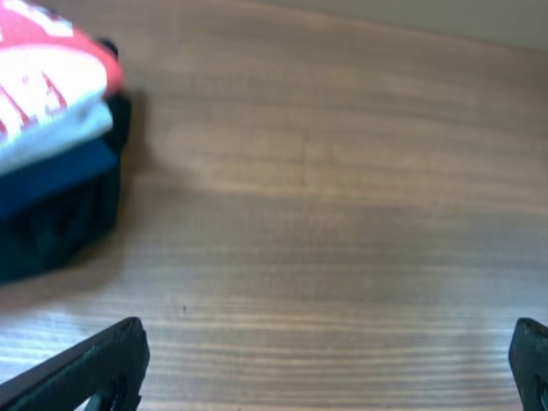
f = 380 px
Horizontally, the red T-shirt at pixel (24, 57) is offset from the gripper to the left.
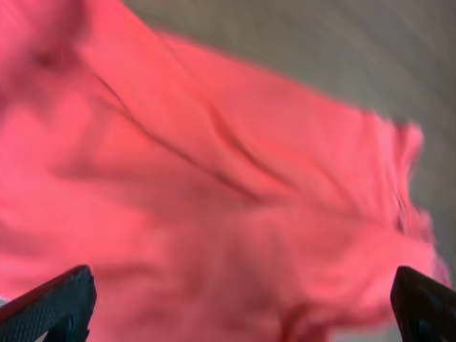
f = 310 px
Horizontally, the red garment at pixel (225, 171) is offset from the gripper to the left.
